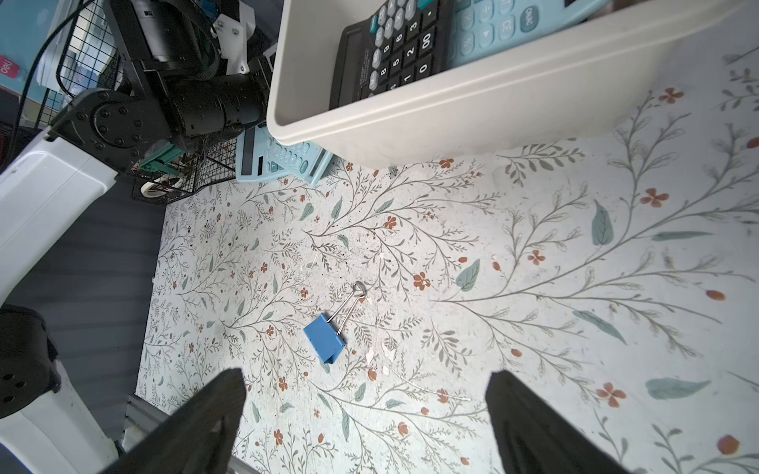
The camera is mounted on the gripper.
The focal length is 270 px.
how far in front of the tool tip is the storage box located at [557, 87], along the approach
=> About 0.110m, forward only.
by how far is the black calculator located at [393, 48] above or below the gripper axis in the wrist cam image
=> It's 0.119m up.
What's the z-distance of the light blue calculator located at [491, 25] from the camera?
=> Maybe 0.206m.
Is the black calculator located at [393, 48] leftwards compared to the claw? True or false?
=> false
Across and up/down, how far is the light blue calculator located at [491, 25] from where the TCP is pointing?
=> 0.094m right and 0.130m up to line up with the light blue calculator located at [491, 25].
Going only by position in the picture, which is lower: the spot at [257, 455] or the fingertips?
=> The spot at [257, 455] is lower in the picture.
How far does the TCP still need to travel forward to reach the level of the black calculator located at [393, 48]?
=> The black calculator located at [393, 48] is 0.221m ahead.
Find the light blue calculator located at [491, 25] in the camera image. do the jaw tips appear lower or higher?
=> In the camera image, the jaw tips appear lower than the light blue calculator located at [491, 25].
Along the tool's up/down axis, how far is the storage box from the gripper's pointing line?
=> The storage box is 0.089m up.
